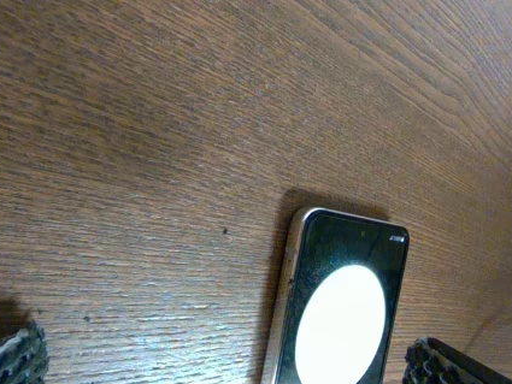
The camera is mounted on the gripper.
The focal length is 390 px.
How far left or right of the fingertips is the phone in inches? Round it.
Answer:
2 to the right
